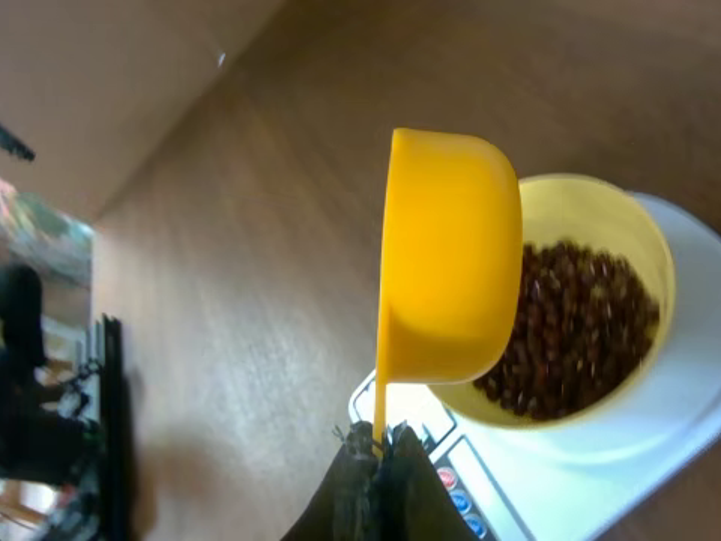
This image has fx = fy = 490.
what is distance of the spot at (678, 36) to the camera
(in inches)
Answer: 12.6 in
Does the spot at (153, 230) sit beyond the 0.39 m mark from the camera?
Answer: Yes
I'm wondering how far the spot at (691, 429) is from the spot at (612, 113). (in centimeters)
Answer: 22.2 cm
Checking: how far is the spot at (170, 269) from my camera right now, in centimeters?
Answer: 63.4 cm
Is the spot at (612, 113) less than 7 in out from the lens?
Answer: No
